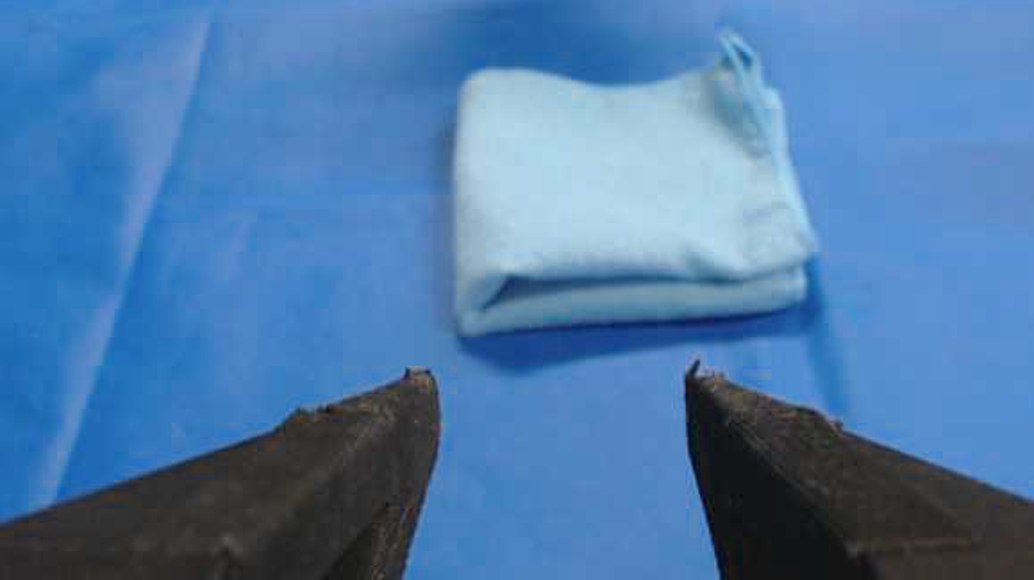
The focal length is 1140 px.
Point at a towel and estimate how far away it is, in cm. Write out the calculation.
Position in the image: (613, 204)
Edge pixels: (455, 197), (791, 168)
Size in pixels = sqrt((791 - 455)^2 + (197 - 168)^2) = 337 px
True size ≈ 14.1 cm
Distance from the camera = focal length * true size / size in pixels = 1140 * 14.1 / 337 = 47.7 cm
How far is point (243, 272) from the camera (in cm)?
48.1
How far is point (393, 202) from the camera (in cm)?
50.7
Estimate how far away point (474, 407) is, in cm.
42.2
